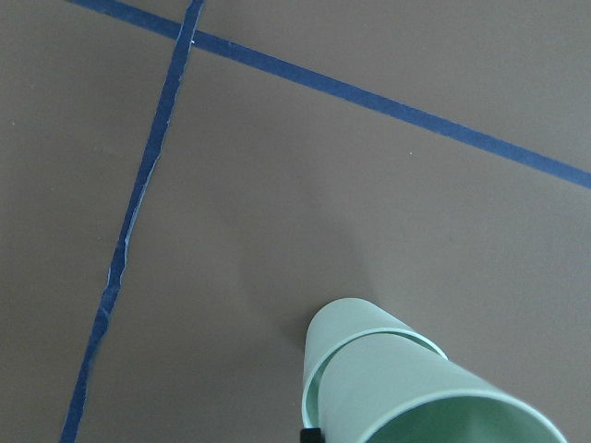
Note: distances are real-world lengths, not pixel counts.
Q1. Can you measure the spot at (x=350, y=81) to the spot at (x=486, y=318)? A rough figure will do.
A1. about 18 cm

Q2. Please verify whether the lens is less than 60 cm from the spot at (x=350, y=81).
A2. yes

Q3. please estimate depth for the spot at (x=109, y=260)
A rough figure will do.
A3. about 27 cm

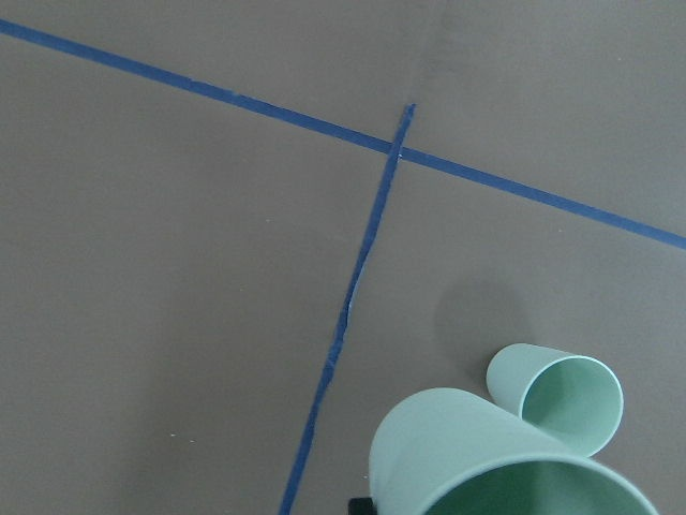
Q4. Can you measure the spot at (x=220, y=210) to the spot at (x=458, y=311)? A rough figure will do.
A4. about 21 cm

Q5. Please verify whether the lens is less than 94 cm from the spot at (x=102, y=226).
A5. yes

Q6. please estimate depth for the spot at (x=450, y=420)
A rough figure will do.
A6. about 18 cm

